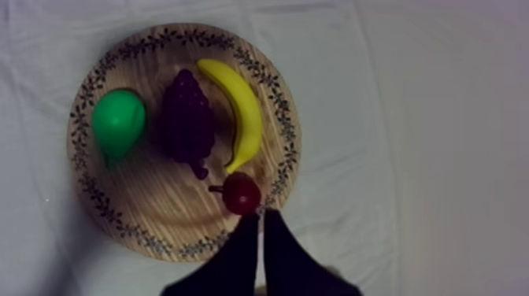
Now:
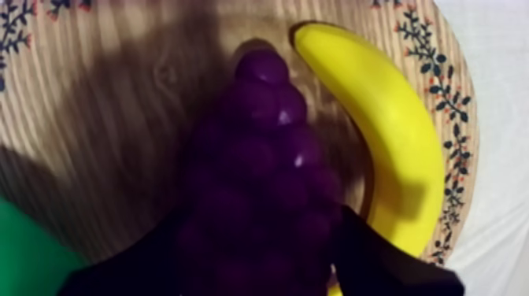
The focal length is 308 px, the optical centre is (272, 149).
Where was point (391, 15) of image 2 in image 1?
[233, 52]
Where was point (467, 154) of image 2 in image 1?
[285, 101]
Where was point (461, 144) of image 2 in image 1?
[278, 96]
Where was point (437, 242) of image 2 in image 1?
[284, 145]
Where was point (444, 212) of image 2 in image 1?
[282, 130]
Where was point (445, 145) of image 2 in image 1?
[269, 97]
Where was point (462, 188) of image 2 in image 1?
[289, 118]
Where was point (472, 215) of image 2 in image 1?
[309, 137]
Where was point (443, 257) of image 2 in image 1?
[294, 156]
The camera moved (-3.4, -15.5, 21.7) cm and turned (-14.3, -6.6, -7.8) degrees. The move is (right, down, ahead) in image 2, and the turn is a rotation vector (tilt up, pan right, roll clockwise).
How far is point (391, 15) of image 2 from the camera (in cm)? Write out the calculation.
Same point in image 1: (233, 52)
Lens distortion: too large to triangulate
Depth ≈ 10.9 cm
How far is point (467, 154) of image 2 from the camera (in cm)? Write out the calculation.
Same point in image 1: (285, 101)
Lens distortion: too large to triangulate
Depth ≈ 14.5 cm
